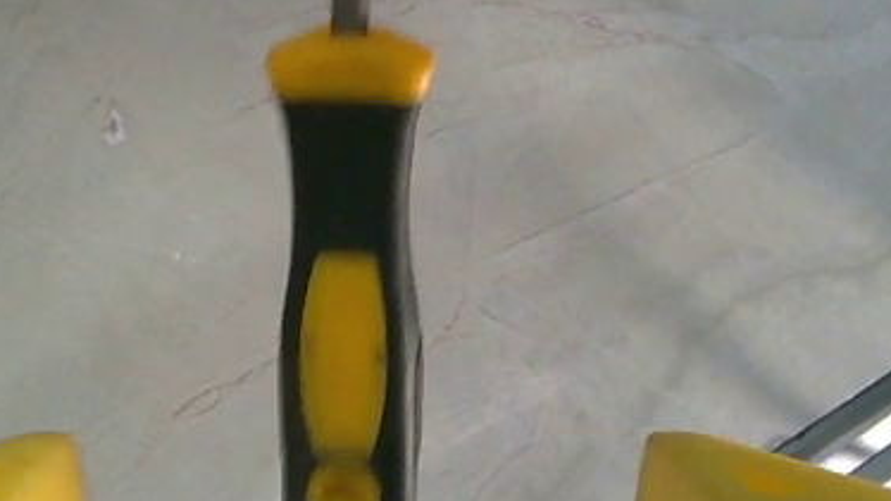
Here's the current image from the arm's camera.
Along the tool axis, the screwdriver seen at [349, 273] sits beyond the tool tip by 1.2 centimeters.
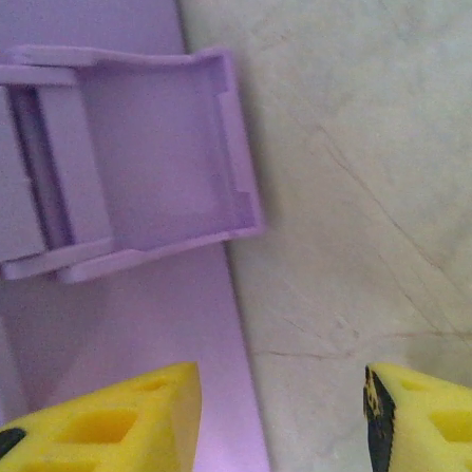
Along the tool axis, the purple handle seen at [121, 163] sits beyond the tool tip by 2.4 centimeters.
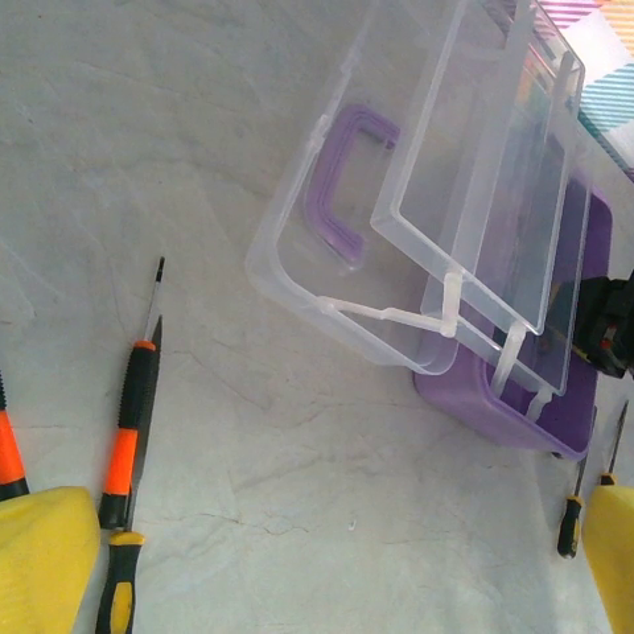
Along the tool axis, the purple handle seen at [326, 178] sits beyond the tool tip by 32.0 centimeters.
